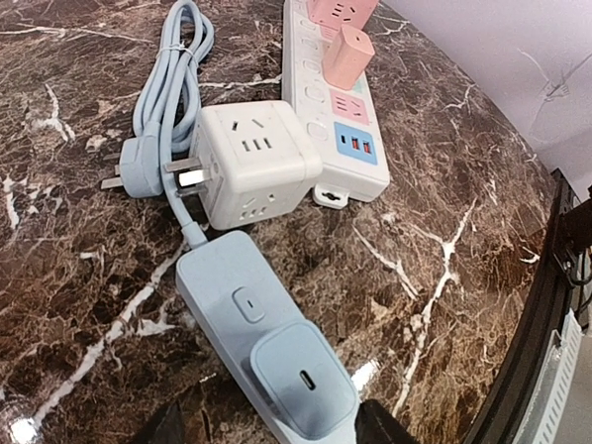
The vertical direction in the image that takes the gripper away from the white cube socket is down.
The gripper lines up with the blue strip by moving to the left.
Vertical direction of the blue charger from the white cube socket in the frame: down
toward the white cube socket, the camera-relative depth direction for the blue charger: farther
